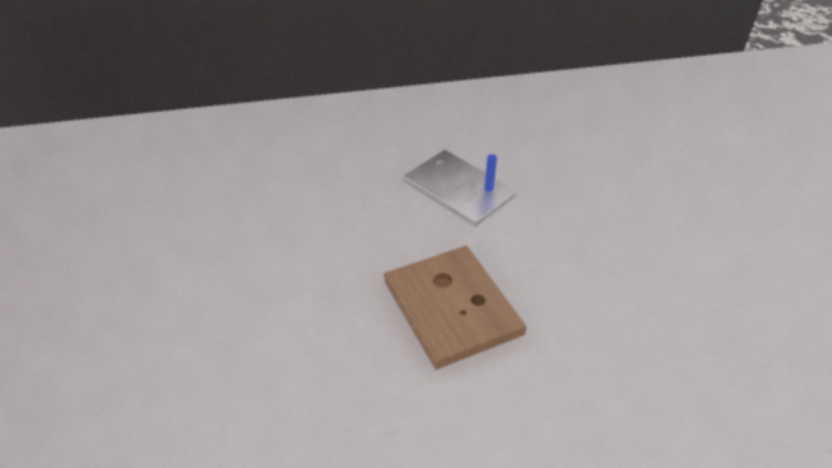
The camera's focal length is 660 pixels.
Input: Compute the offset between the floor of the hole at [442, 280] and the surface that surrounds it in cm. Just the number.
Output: 0.7
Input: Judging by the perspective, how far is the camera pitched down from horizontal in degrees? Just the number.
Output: 44
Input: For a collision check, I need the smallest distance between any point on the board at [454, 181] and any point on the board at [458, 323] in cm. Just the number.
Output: 4.0
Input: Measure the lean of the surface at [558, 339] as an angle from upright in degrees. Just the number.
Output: 90
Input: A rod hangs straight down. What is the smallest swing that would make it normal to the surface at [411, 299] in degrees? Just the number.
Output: 0
